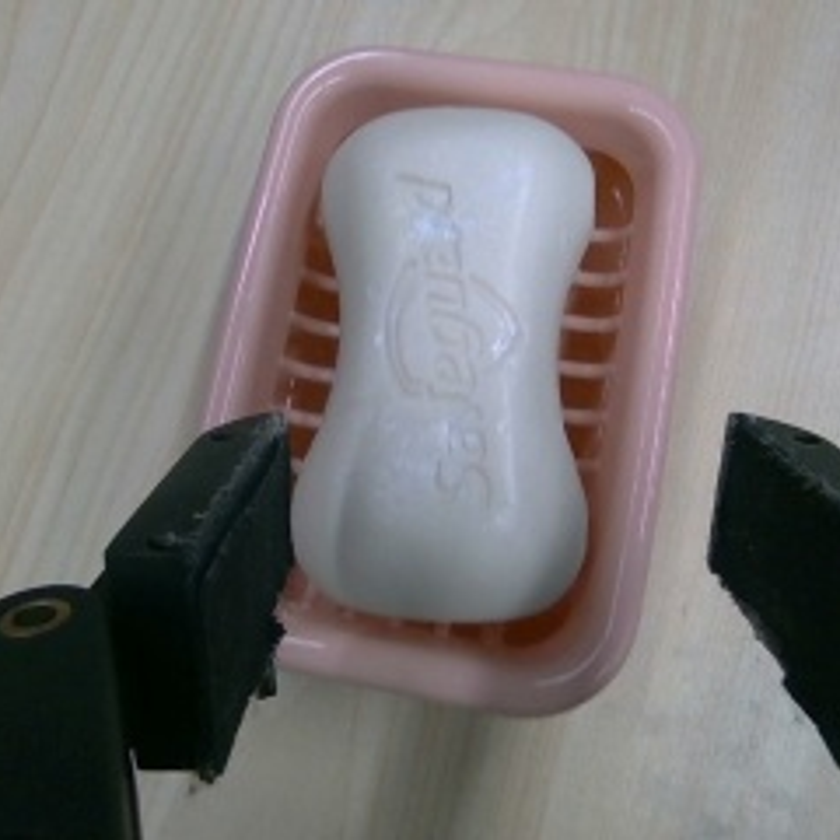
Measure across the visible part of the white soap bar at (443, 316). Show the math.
Actual span: about 8.9 cm
Opposite edges: (437, 621), (448, 110)
Span in pixels = sqrt((448 - 437)^2 + (621 - 110)^2) = 511 px
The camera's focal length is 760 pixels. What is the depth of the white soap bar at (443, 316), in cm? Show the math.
Distance = focal length * actual span / span in pixels = 760 * 8.9 / 511 = 13.2 cm
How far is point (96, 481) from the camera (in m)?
0.17
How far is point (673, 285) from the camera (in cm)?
13.9
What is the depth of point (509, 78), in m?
0.15
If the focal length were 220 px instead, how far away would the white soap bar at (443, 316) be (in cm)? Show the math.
Distance = focal length * actual span / span in pixels = 220 * 8.9 / 511 = 3.8 cm
